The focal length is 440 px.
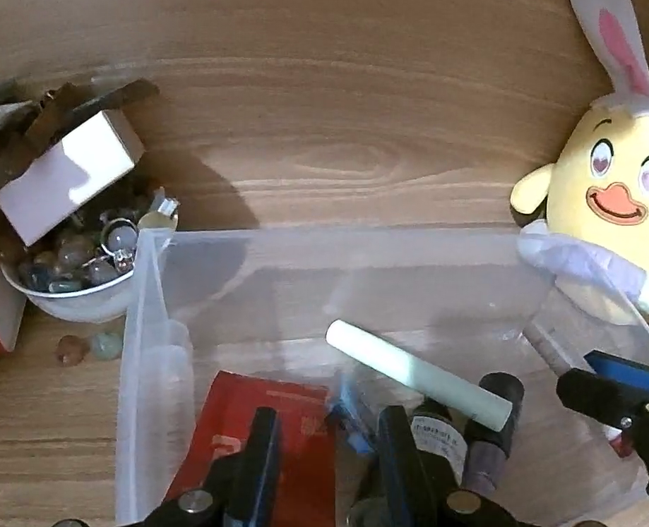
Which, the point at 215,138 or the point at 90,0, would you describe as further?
the point at 215,138

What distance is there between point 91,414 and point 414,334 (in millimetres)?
195

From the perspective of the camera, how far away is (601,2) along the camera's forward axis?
0.229 meters

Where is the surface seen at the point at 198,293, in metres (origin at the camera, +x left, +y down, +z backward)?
(0.063, 0.014, -0.210)

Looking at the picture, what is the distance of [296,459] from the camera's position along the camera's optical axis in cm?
14.3

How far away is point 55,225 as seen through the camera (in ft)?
0.613

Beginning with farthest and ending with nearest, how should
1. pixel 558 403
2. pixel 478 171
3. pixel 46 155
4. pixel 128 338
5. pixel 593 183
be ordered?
pixel 478 171
pixel 593 183
pixel 558 403
pixel 46 155
pixel 128 338

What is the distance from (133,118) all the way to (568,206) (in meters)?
0.308

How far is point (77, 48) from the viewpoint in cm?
20.2

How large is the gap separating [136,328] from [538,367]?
24.3cm

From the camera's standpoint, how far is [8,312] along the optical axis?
19.5 centimetres

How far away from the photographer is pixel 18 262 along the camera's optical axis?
19.0 cm

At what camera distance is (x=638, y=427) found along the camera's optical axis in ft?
0.402

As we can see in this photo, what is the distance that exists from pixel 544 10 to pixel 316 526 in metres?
0.347

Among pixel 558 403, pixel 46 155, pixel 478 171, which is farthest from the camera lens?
pixel 478 171

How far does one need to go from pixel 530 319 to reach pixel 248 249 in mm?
209

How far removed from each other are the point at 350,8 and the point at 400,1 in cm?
3.3

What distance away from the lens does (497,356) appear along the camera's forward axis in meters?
0.261

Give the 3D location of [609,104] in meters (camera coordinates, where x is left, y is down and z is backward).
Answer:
(-0.211, -0.126, -0.259)

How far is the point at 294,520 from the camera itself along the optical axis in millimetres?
113

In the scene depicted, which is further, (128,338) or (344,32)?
(344,32)

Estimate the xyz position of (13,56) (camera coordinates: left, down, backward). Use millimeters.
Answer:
(184, -130, -188)

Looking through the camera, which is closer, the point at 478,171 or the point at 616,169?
the point at 616,169
